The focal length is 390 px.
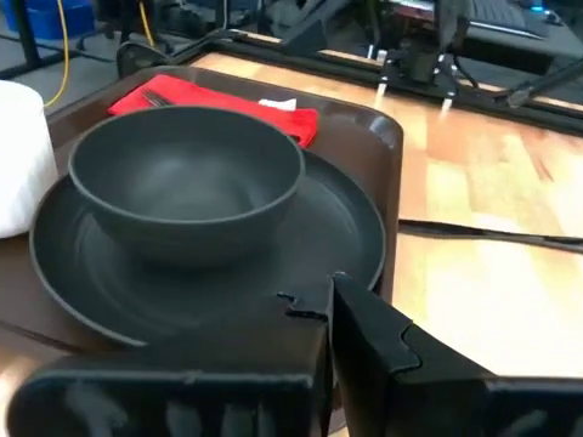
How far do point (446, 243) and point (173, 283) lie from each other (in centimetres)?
24.4

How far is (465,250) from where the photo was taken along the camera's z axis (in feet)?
1.181

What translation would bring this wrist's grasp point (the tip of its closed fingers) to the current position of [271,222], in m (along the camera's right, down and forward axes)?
(-0.020, -0.018, 0.137)

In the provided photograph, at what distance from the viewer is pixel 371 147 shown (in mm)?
489

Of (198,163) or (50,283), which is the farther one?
(198,163)

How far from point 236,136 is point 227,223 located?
0.127 m

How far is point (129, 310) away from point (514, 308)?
285 millimetres

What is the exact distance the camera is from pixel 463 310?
0.299 m

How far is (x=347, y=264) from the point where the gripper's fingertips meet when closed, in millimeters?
188

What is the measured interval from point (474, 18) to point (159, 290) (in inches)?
36.82

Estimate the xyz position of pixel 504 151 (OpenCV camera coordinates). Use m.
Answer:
(0.292, -0.092, 0.546)

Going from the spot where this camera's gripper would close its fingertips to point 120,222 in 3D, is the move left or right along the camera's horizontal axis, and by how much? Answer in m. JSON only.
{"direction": "left", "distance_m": 0.100}

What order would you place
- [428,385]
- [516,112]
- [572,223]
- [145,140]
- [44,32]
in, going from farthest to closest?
1. [44,32]
2. [516,112]
3. [572,223]
4. [145,140]
5. [428,385]

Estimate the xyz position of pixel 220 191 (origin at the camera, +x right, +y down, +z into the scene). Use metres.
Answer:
(-0.060, -0.023, 0.327)

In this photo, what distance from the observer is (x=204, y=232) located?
21.5cm

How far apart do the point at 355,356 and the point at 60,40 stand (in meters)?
3.789

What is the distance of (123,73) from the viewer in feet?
1.916

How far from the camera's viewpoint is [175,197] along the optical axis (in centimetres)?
30.9

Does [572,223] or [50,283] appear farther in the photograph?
[572,223]

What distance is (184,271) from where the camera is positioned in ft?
0.900

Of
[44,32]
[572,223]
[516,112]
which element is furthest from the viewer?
[44,32]

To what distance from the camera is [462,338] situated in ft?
0.911

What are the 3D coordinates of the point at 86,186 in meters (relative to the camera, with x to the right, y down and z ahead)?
(-0.130, -0.020, 0.245)

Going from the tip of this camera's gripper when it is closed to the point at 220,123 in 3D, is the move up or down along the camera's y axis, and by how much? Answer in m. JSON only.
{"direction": "up", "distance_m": 0.098}

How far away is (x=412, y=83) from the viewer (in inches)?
25.70

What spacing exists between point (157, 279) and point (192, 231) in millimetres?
76

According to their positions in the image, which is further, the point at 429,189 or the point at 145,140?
the point at 429,189
